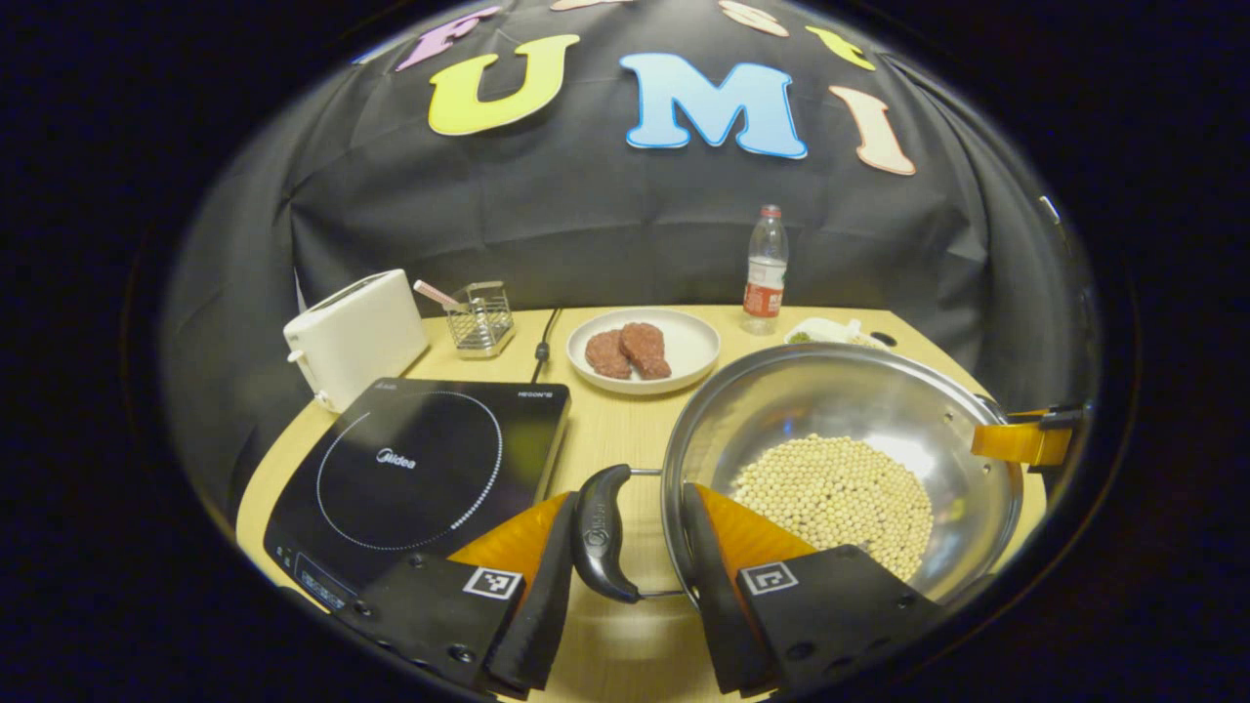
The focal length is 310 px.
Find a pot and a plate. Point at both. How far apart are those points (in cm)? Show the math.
Pot: pixel (801, 389), depth ≈ 22.3 cm
Plate: pixel (691, 340), depth ≈ 45.4 cm
Gap across the image ≈ 7.3 cm
Depth gap = 45.4 - 22.3 = 23.1 cm
Straight-line distance = √(gap across the image² + depth gap²) = √(7.3² + 23.1²) = 24.2 cm
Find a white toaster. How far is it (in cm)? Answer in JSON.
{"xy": [357, 340], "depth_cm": 32.1}
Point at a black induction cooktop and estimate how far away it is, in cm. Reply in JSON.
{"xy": [427, 465], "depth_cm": 20.3}
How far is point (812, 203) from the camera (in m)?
0.442
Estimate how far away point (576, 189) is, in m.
0.473
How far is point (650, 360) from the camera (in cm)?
39.0
